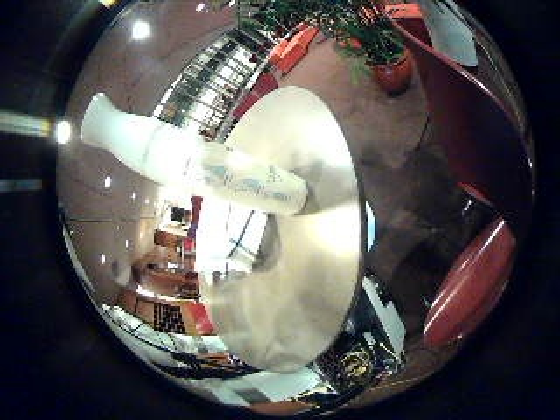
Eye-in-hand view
Input: Looking at this photo, is the spot at pixel (238, 123) farther from the camera than the spot located at (202, 163)?
Output: yes
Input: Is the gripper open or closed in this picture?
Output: I can't tell, because no gripper fingers are clearly visible.
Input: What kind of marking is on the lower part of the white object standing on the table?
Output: Faint bluish-grey printed markings
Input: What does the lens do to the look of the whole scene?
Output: Strong circular fisheye distortion
